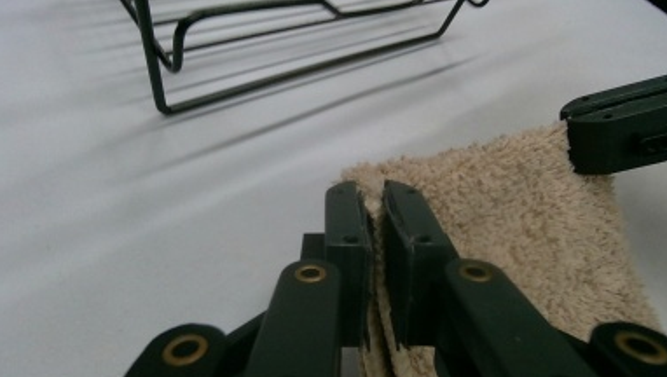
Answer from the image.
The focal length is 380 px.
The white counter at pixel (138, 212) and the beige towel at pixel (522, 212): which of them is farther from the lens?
The white counter
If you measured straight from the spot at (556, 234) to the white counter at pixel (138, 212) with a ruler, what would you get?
About 5.6 in
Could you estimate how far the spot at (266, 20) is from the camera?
About 8.9 in
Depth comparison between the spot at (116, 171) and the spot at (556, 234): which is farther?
The spot at (116, 171)
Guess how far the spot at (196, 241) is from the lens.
About 5.5 in
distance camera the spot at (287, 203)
About 6.3 in
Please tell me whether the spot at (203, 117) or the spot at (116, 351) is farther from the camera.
The spot at (203, 117)
